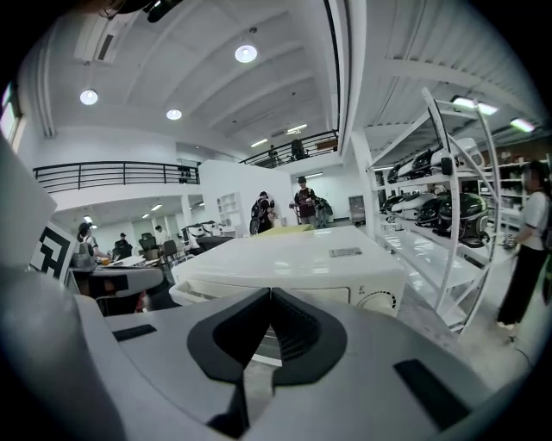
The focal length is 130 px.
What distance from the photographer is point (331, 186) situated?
508.1 cm

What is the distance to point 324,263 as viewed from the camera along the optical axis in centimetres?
16.8

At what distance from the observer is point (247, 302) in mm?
80

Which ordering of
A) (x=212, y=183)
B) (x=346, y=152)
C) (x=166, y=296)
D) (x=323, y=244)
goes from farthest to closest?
(x=212, y=183)
(x=346, y=152)
(x=166, y=296)
(x=323, y=244)

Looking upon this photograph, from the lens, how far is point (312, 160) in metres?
4.857

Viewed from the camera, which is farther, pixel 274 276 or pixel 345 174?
pixel 345 174

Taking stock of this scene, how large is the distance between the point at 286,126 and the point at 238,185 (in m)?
3.710

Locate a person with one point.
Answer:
(526,249)

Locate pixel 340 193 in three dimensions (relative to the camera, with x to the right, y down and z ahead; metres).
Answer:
(2.849, -1.210, 4.989)

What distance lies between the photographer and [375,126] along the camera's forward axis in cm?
217.4

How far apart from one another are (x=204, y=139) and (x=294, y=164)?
168.58 inches

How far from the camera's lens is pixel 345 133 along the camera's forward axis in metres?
2.709

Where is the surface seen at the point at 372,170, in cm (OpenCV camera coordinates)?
(196.9, -101.2, 207.7)

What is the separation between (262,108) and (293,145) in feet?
7.085

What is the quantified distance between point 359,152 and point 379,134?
1.421 metres

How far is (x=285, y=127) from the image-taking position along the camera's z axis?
5.116 m

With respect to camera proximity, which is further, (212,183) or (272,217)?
(212,183)

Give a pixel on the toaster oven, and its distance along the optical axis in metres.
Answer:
(292, 255), 0.223 metres

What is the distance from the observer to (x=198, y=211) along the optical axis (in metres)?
5.045
